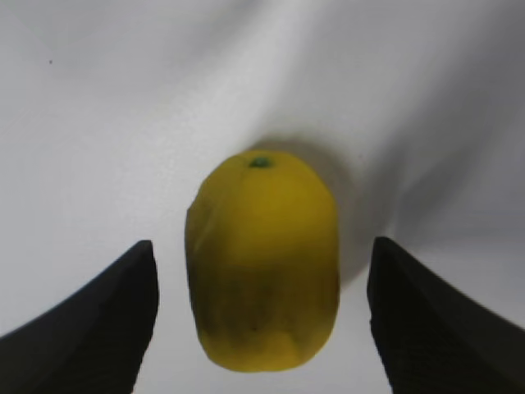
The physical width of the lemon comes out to 42 millimeters.
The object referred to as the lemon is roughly 62 millimeters long.
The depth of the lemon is 99 millimeters.
